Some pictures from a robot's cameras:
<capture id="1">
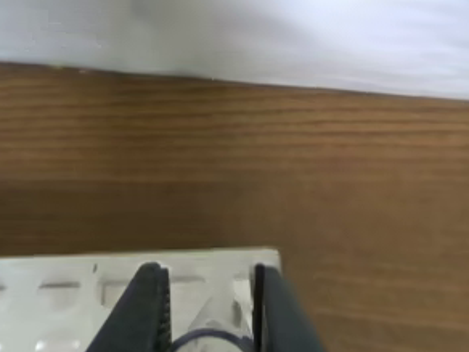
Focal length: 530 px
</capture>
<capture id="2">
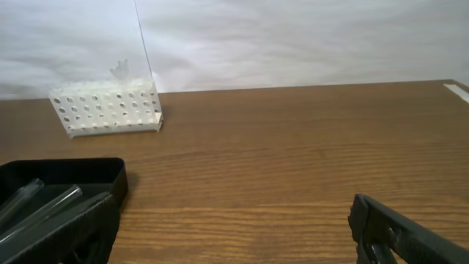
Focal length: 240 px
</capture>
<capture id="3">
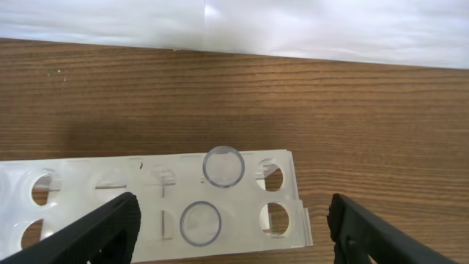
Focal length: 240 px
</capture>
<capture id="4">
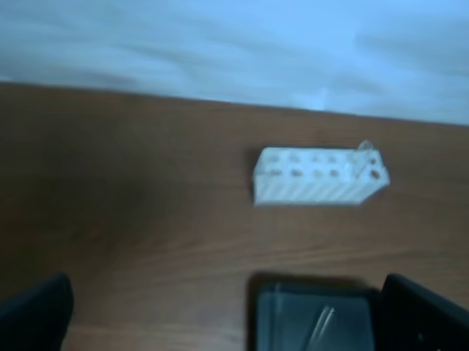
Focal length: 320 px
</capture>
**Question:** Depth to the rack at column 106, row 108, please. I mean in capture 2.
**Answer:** about 45.0 cm

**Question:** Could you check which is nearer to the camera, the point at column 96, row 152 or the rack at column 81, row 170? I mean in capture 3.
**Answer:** the rack at column 81, row 170

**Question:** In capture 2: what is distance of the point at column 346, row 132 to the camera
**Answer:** about 44.1 cm

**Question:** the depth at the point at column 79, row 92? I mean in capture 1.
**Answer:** about 35.7 cm

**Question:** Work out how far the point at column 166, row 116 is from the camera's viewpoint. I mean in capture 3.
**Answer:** about 24.0 cm

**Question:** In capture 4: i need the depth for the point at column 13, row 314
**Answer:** about 7.1 cm

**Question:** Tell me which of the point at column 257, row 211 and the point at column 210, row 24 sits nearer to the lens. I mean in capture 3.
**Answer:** the point at column 257, row 211

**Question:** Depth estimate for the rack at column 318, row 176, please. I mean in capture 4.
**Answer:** about 45.4 cm

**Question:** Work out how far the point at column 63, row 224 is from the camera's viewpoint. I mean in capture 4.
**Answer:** about 45.2 cm

